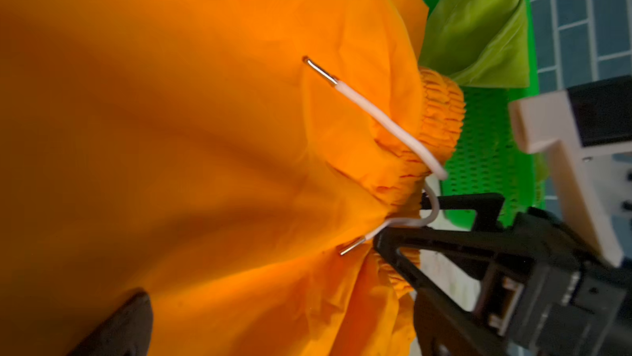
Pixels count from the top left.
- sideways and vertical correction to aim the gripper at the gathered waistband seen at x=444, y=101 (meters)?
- Right by 0.110m; up by 0.031m
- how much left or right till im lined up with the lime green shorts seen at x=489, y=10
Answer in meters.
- Right by 0.198m
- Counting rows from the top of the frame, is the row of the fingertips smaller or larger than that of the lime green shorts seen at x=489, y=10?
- Larger
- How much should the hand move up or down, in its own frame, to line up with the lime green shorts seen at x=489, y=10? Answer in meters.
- Up by 0.080m
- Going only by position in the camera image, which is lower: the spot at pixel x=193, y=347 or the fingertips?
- The spot at pixel x=193, y=347
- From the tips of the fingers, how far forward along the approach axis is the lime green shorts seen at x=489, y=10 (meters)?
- 0.214m
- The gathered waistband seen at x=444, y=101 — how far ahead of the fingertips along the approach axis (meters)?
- 0.108m
